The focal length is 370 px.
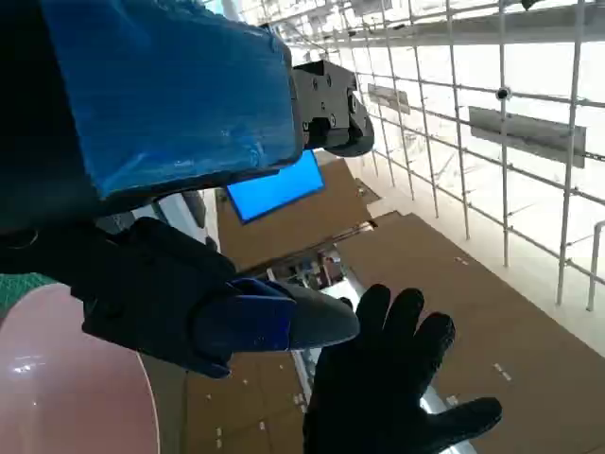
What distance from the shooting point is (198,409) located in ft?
7.65

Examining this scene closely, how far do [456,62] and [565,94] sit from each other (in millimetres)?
1038

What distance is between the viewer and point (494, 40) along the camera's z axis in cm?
271.2

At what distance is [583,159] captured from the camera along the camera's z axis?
97.48 inches

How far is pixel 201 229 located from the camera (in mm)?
1264

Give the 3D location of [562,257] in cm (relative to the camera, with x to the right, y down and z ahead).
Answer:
(199.9, 21.7, 280.5)

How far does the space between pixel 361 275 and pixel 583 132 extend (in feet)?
5.92

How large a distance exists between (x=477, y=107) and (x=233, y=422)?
3.08 m

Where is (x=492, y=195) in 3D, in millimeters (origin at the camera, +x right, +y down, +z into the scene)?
(1747, -312, 3378)

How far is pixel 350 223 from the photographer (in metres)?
3.72

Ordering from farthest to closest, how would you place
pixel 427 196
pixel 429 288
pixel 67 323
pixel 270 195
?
pixel 427 196, pixel 429 288, pixel 270 195, pixel 67 323

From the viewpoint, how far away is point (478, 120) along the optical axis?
10.500 feet

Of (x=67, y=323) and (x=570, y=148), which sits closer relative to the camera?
(x=67, y=323)

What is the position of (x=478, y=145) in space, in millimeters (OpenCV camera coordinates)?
(1596, -757, 3315)

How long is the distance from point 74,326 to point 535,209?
11.199ft

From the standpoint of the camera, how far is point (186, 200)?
1.19 metres

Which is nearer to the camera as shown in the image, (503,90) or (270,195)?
(270,195)

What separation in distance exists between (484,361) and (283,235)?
207.4cm

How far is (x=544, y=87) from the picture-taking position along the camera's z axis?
8.380 ft

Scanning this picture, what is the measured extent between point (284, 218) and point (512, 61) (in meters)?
2.29

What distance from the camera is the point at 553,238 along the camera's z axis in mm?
2912

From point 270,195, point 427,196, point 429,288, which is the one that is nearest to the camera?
point 270,195

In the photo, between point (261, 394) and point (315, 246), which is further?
point (315, 246)
